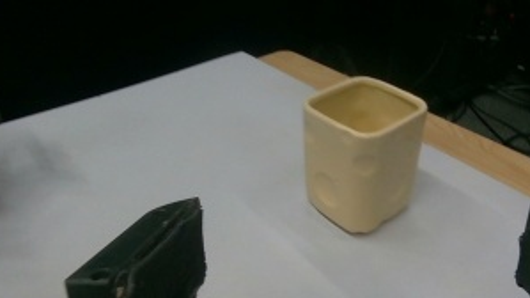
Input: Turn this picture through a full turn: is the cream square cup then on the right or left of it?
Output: right
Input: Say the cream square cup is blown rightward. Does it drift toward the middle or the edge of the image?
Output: the edge
